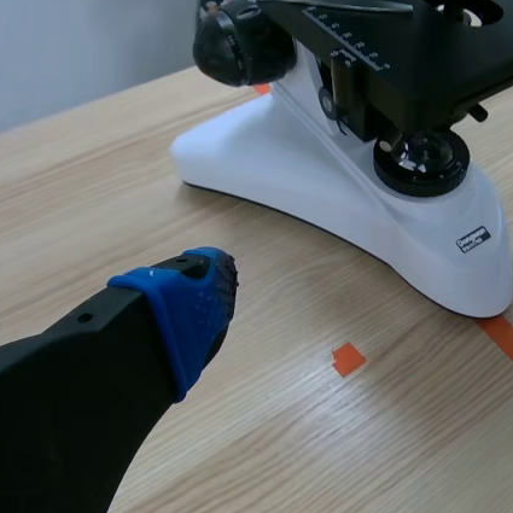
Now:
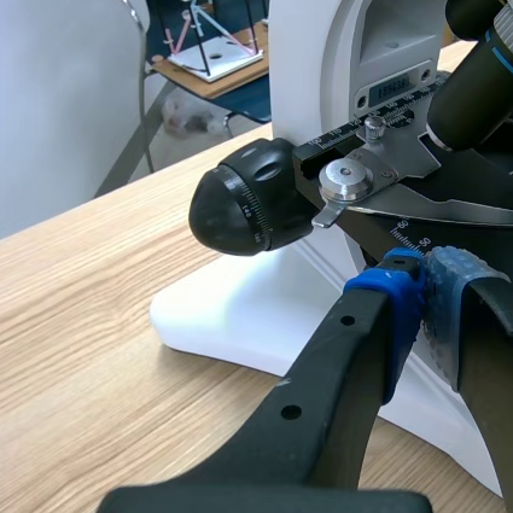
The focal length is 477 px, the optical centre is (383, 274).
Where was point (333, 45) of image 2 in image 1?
out of view
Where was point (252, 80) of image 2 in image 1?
hidden
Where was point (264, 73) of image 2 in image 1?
hidden
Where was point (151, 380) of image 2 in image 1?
[171, 207]
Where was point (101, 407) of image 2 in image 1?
[133, 221]
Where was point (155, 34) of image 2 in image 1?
out of view
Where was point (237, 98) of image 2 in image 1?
hidden
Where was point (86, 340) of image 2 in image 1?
[125, 179]
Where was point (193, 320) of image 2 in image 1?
[202, 153]
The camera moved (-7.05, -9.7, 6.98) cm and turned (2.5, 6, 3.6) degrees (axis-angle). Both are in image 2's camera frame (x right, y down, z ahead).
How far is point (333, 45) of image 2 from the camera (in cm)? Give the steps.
Match in image 1: out of view, so can't triangulate
Depth ≈ 18.0 cm
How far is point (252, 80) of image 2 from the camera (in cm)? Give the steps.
Match in image 1: hidden, so can't triangulate
Depth ≈ 107.3 cm
